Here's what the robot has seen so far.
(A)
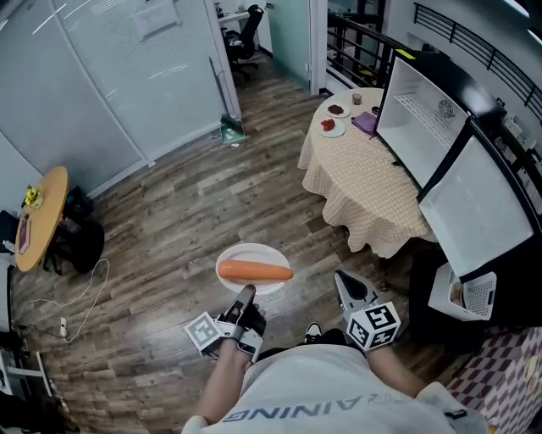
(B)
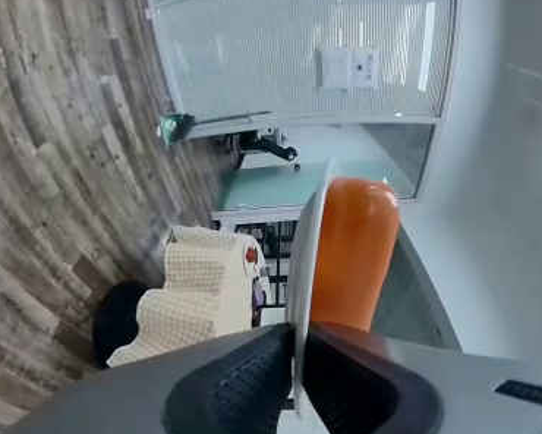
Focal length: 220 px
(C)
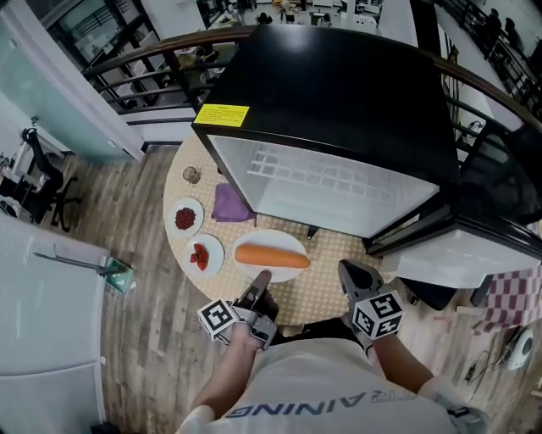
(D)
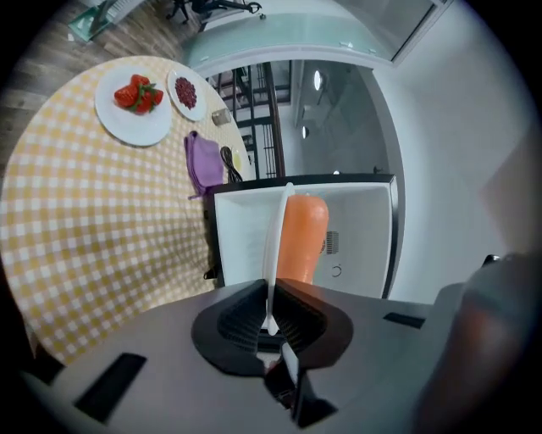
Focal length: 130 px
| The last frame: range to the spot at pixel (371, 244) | 0.3 m |
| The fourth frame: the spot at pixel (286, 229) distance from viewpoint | 0.1 m |
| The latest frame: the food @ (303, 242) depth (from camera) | 0.1 m |
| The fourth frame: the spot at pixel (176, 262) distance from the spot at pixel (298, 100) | 5.1 m |
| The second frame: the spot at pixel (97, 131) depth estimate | 0.9 m |
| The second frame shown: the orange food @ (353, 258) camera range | 0.1 m |
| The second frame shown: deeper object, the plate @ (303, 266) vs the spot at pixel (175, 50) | the spot at pixel (175, 50) |
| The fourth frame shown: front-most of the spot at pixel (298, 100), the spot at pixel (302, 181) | the spot at pixel (302, 181) |
